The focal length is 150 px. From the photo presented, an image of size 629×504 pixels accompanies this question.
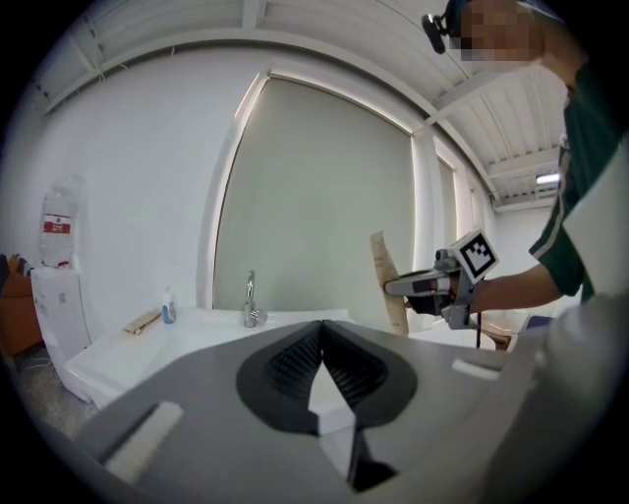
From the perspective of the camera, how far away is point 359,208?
0.970 meters

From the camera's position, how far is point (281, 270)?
31.56 inches

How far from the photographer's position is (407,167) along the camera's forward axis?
3.864ft

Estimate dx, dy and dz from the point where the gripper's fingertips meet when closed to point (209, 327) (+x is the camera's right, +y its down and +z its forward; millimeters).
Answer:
(-449, 260, 382)

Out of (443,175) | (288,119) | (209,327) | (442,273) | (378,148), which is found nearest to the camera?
(442,273)

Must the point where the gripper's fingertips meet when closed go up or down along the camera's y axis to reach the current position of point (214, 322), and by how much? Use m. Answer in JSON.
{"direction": "down", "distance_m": 0.249}

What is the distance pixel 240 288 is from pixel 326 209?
2.226 ft

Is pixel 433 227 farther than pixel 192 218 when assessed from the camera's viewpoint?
Yes

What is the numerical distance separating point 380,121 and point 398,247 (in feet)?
3.971

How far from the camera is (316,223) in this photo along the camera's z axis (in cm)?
86.8

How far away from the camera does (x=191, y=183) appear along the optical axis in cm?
51.1

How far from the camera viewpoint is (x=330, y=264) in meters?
0.899

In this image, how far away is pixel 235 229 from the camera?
0.723 meters

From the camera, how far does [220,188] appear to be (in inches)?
26.28

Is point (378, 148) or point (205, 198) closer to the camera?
point (205, 198)

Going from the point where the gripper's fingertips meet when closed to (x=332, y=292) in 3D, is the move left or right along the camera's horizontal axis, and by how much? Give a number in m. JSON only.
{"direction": "right", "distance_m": 0.090}

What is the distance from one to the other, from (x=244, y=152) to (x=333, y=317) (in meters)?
1.073

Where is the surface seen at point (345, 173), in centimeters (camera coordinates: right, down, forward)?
(19.4, -53.1, 93.5)

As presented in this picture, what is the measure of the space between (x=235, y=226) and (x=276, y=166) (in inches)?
16.60

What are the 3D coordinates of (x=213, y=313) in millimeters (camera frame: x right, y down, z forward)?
(-452, 272, 543)

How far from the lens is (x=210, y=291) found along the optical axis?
67.2 centimetres

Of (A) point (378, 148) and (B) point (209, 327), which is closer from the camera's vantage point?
(B) point (209, 327)

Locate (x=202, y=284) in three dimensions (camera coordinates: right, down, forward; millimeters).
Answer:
(-552, 163, 604)

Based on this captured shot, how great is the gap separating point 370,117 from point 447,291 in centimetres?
155.3

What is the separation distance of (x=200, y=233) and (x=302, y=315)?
609 millimetres

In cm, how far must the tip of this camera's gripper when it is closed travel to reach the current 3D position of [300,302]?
77.4

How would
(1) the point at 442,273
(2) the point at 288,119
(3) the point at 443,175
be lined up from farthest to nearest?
(3) the point at 443,175 > (2) the point at 288,119 > (1) the point at 442,273
